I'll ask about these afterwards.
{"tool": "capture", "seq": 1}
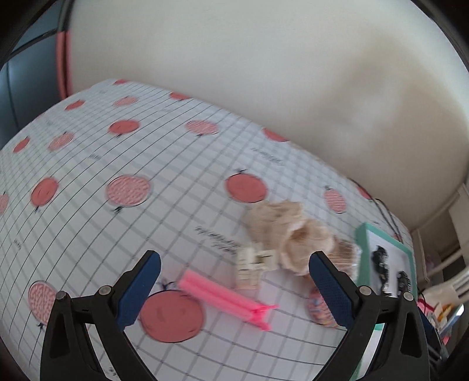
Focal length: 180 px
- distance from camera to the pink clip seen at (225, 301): 6.9 inches
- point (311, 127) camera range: 15.8 inches
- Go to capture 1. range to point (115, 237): 6.9 inches
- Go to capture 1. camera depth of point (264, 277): 8.7 inches
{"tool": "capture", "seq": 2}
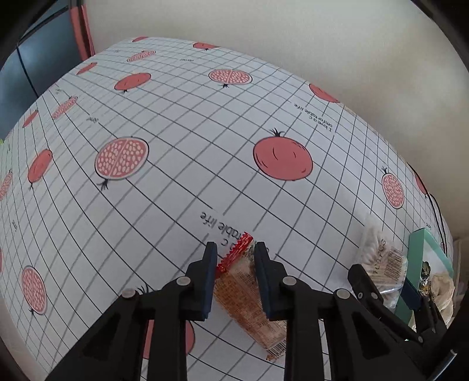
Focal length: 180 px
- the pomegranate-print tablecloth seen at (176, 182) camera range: 6.4 inches
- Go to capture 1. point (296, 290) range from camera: 8.7 inches
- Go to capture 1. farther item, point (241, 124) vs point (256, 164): point (241, 124)
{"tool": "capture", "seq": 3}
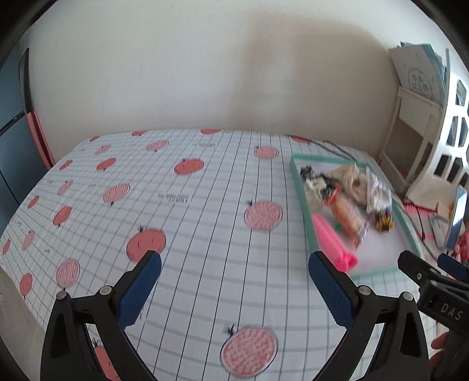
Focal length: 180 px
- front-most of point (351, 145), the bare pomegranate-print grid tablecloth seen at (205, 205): the bare pomegranate-print grid tablecloth seen at (205, 205)
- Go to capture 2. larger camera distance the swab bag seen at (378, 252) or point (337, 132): point (337, 132)
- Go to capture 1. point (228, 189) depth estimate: 12.3 inches
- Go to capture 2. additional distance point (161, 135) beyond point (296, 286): 4.3 inches
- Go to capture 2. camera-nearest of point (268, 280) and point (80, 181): point (268, 280)
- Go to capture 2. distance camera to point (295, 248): 6.2 inches
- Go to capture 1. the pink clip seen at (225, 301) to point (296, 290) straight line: 4.4 inches
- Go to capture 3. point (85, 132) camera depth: 22.3 inches
